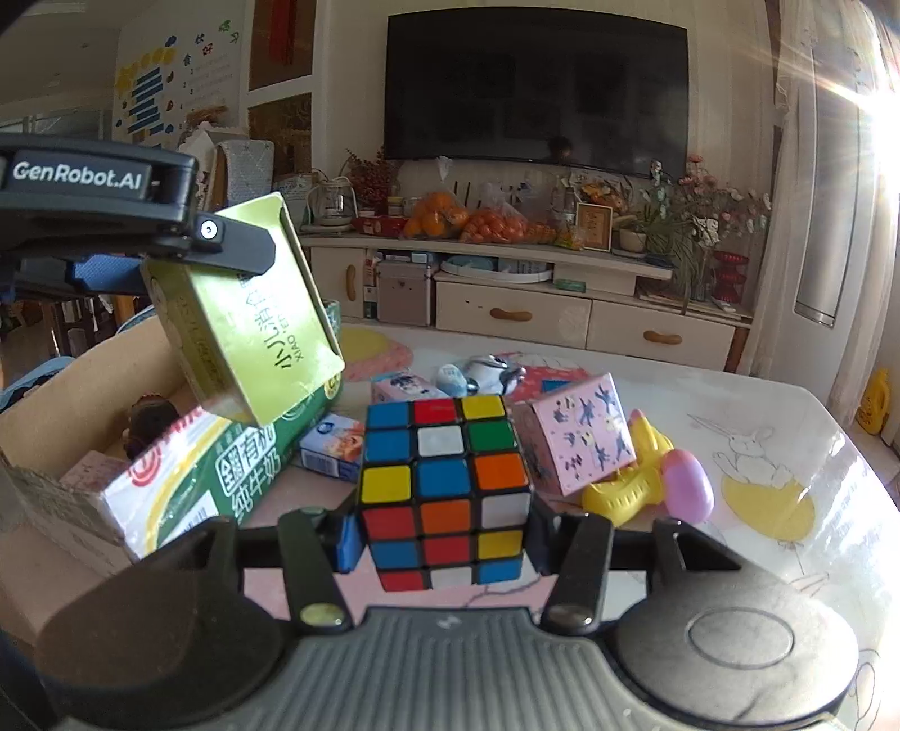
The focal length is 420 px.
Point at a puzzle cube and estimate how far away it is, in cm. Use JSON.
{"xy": [444, 484], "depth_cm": 10.3}
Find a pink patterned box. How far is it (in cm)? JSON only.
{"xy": [579, 433], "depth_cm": 26.7}
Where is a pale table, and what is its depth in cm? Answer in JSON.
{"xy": [787, 438], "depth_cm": 36.1}
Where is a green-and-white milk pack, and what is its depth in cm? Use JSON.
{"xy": [214, 484], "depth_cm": 22.4}
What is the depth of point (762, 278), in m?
1.065
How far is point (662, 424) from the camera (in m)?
0.390
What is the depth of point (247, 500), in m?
0.265
